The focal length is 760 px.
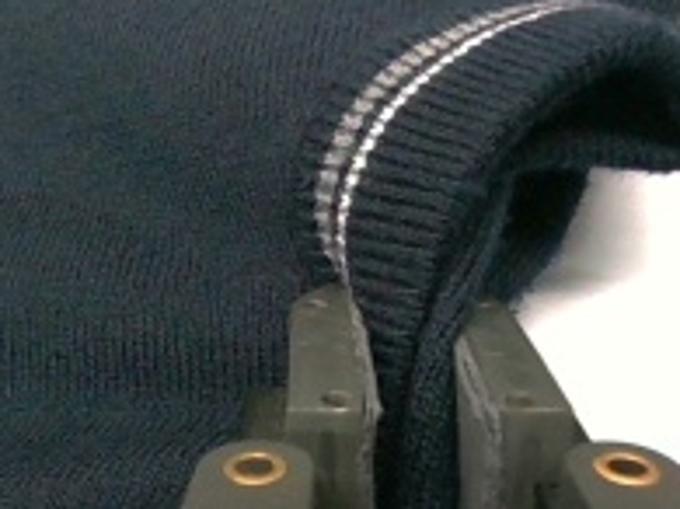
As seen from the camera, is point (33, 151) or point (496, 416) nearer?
point (496, 416)

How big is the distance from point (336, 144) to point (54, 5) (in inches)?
4.04

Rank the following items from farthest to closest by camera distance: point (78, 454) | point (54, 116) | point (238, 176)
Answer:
point (54, 116)
point (238, 176)
point (78, 454)

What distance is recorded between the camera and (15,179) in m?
0.15

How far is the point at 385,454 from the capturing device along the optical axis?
0.09 m

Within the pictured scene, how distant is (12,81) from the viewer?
0.547 feet

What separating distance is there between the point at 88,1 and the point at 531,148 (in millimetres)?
113

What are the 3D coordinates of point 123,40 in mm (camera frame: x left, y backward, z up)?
(45, -161, 45)

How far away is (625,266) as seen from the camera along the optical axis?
12.9cm

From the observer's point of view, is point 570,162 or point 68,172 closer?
point 570,162

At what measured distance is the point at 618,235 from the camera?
13.0cm

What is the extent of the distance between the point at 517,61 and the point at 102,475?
75 millimetres

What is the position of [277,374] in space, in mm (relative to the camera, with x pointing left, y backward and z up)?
(9, -104, -17)

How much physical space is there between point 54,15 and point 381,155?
10.8 centimetres

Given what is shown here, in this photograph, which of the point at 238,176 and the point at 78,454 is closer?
the point at 78,454

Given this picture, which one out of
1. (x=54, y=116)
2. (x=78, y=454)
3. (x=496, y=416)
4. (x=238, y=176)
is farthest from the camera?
(x=54, y=116)

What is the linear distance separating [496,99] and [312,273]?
0.121 feet

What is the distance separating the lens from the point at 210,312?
4.55 inches

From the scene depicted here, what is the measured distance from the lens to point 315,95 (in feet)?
0.40

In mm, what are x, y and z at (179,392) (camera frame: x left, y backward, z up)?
(23, -106, -20)

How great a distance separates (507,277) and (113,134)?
8.2 cm

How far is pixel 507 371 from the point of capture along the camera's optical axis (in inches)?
3.27

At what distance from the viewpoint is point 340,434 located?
0.239 ft
